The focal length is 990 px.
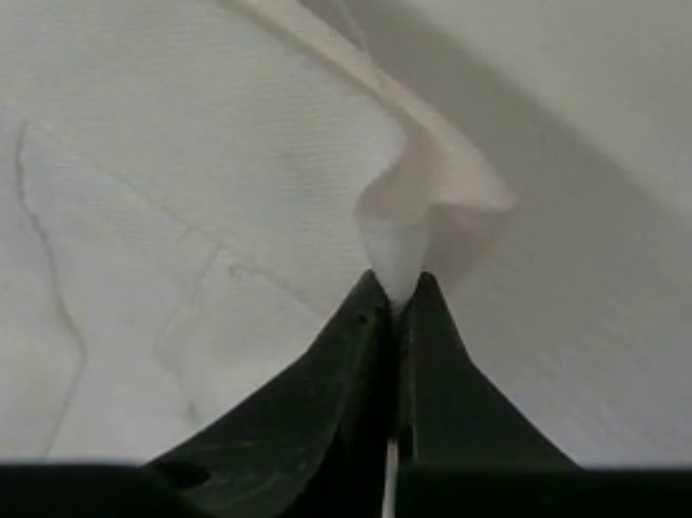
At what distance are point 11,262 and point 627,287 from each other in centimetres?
17.3

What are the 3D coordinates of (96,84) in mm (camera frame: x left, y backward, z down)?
(65, -263, -46)

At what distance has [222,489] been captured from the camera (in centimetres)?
7.4

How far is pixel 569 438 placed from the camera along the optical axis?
0.955 ft

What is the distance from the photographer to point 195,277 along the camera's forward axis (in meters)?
0.28

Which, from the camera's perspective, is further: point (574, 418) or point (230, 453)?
point (574, 418)

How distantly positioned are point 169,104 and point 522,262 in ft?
0.35

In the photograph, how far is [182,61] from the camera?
0.852 ft

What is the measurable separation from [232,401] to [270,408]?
0.633 feet

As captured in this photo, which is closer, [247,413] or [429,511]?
[429,511]

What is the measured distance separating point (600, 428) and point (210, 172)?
13.4 centimetres

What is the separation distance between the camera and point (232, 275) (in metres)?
0.27

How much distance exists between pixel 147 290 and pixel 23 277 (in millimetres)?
36

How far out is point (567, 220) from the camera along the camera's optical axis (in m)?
0.28

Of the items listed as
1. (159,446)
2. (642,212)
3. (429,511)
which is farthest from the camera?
(159,446)

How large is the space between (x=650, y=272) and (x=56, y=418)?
176 millimetres

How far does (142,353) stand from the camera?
0.29 metres

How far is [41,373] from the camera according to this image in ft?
0.96

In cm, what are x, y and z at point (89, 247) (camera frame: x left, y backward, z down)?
(7.0, -27.8, -0.4)

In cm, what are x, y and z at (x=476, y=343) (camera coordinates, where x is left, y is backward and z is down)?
(-3.8, -28.7, 2.4)

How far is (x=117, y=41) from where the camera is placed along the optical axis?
0.26 meters

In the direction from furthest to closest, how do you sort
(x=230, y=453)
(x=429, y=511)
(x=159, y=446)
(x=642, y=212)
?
(x=159, y=446), (x=642, y=212), (x=230, y=453), (x=429, y=511)

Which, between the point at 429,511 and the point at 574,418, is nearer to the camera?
the point at 429,511
